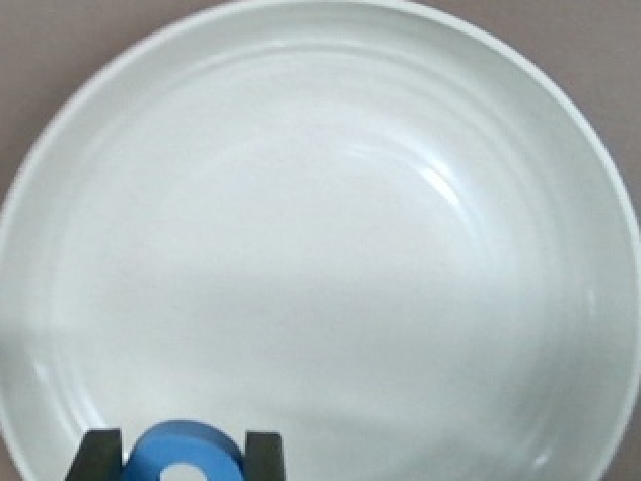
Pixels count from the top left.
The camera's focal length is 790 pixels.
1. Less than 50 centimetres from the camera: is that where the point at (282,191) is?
Yes
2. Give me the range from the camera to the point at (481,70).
Around 23.5 centimetres
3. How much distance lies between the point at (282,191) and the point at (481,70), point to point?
Around 7.0 centimetres
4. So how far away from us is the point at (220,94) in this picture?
Around 23.5 centimetres
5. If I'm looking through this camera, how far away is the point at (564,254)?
Around 25.5 centimetres
